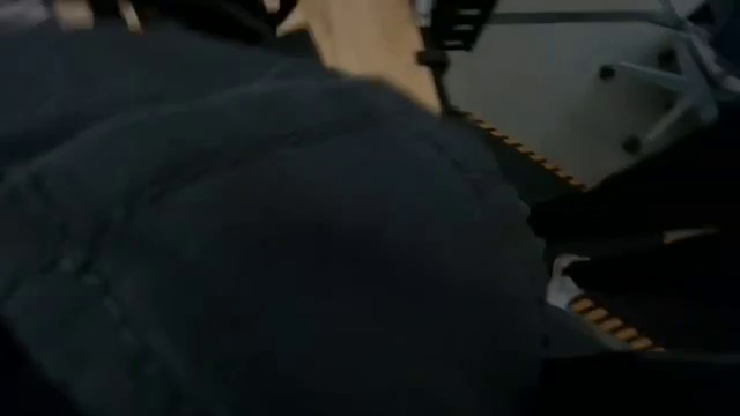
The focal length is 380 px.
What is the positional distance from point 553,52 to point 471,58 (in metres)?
0.44

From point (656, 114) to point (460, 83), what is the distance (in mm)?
955

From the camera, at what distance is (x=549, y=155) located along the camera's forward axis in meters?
1.58

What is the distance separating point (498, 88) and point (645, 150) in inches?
28.11

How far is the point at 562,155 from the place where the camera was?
1592 millimetres

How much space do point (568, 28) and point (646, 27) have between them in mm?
466

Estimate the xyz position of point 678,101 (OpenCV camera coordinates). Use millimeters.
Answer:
(1460, -529, 1770)

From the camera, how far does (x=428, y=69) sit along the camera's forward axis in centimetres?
64.3

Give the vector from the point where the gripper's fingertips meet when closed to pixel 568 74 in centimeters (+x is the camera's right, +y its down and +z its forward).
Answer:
(91.7, -67.1, 165.4)

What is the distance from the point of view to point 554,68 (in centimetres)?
176.4

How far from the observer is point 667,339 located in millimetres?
1252

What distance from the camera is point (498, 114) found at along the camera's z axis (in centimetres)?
162.4

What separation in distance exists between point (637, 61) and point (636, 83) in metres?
0.14

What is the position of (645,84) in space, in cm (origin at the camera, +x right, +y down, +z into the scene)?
(132.8, -61.8, 180.2)

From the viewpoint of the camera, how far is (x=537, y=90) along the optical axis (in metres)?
1.70

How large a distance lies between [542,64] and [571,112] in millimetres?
281

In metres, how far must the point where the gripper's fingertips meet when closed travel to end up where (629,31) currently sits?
2.44

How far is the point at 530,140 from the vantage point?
63.01 inches

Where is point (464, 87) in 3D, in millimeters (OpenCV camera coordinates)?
(403, -550, 1649)

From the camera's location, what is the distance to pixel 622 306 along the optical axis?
1.25m
